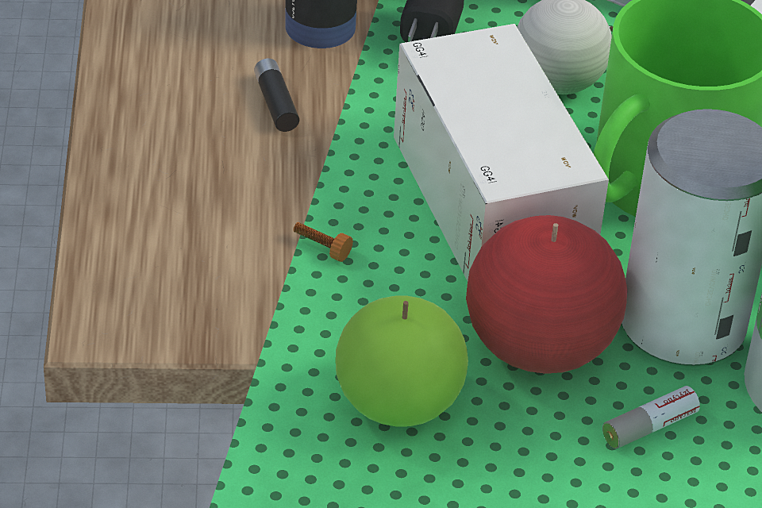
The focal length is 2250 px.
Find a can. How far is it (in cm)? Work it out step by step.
Pixel: (696, 238)
Edge pixels: (678, 363), (720, 110)
Apparent size = sqrt((720 - 678)**2 + (363 - 110)**2) = 256 px
Real size ~ 13.2 cm
Distance = focal length * real size / apparent size = 2250 * 13.2 / 256 = 116.0 cm
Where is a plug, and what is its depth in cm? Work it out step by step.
Pixel: (429, 18)
Edge pixels: (401, 21), (458, 21)
Apparent size = 458 - 401 = 57 px
Real size ~ 3.3 cm
Distance = focal length * real size / apparent size = 2250 * 3.3 / 57 = 130.3 cm
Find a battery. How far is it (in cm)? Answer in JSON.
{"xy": [276, 94], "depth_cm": 127.1}
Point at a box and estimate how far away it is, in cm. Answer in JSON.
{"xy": [490, 138], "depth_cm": 116.7}
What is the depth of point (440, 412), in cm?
109.2
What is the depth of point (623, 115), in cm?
116.4
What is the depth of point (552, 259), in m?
1.096
